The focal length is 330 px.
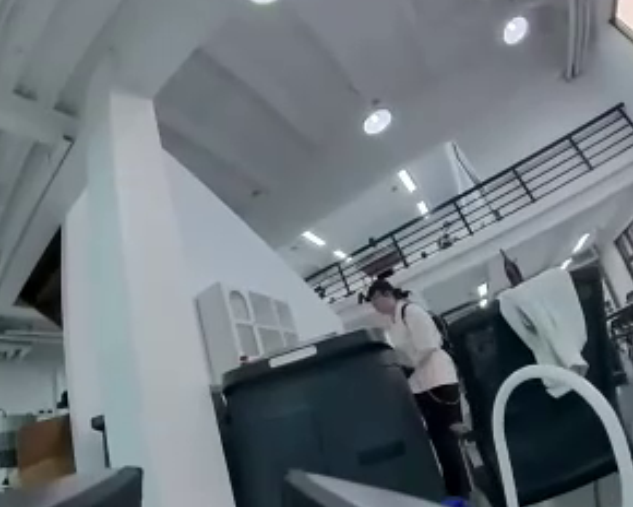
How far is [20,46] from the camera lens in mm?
1036

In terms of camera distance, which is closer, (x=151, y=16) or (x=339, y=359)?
(x=339, y=359)

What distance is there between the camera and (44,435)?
3.562 ft

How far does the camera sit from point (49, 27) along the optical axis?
106.4 centimetres

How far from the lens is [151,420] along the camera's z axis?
0.624m

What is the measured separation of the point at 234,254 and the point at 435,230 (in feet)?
14.132

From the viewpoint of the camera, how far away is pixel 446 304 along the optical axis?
6200mm

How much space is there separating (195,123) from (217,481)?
5227 mm

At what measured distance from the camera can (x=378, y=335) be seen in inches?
34.98

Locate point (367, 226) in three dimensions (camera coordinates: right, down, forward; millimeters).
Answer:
(1070, -570, 7174)

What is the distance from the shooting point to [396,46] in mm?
4956

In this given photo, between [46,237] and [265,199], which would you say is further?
[265,199]

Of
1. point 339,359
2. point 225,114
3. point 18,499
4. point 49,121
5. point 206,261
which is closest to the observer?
point 18,499

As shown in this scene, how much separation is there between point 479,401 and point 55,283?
3.066 m

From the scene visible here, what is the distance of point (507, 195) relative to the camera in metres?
5.720

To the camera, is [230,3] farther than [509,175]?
No

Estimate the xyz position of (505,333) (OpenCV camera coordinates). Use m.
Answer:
(0.522, 0.197, 0.882)

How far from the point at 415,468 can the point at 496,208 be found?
5879 millimetres

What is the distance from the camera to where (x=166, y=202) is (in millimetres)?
1107

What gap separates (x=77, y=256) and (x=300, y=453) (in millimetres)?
1756

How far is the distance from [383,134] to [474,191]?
191.3 cm

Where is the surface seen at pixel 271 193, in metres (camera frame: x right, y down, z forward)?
(-0.892, -1.259, 6.916)

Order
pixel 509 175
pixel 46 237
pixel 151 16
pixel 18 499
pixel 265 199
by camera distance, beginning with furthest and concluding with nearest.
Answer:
1. pixel 265 199
2. pixel 509 175
3. pixel 46 237
4. pixel 151 16
5. pixel 18 499
